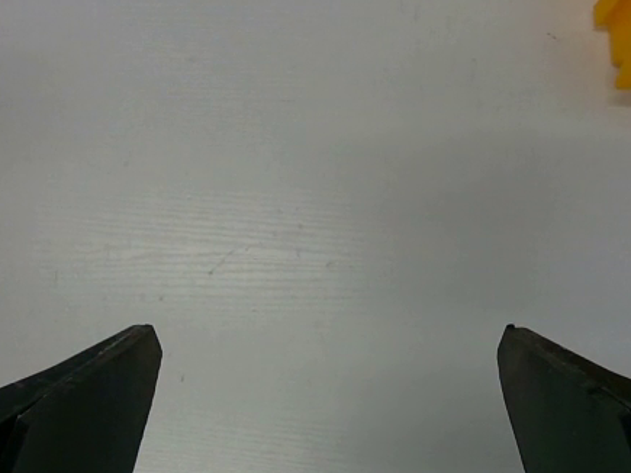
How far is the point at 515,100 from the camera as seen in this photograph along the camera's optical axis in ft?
1.183

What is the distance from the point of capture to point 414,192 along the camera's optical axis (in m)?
0.358

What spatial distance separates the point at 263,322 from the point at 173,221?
0.285 ft

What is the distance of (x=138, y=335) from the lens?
0.137 meters

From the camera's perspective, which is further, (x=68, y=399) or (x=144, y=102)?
(x=144, y=102)

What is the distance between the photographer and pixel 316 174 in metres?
0.364

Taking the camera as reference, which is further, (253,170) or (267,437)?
(253,170)

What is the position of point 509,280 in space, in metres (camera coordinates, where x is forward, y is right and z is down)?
(0.346, 0.119, 0.027)

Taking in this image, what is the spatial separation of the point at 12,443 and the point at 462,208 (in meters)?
0.307

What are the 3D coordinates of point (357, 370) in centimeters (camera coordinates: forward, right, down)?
(34.5, 2.6, 8.2)

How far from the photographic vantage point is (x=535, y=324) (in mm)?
341

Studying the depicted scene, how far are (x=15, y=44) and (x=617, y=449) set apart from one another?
1.400 ft

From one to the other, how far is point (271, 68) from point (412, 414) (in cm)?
23.5

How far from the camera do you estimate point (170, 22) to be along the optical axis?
1.263 feet

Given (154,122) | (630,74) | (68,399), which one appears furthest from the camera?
(154,122)

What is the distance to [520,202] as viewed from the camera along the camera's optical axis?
0.352m

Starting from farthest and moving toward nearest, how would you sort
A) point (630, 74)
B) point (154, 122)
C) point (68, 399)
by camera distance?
point (154, 122) > point (630, 74) > point (68, 399)

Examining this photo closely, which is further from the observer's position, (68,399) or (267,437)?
(267,437)

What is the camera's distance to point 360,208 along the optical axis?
0.359 m

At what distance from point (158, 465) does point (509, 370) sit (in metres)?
0.275

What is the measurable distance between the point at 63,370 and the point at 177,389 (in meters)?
0.255

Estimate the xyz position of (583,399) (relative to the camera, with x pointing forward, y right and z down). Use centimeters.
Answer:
(9.6, 4.6, 2.8)

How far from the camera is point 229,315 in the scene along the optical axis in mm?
355
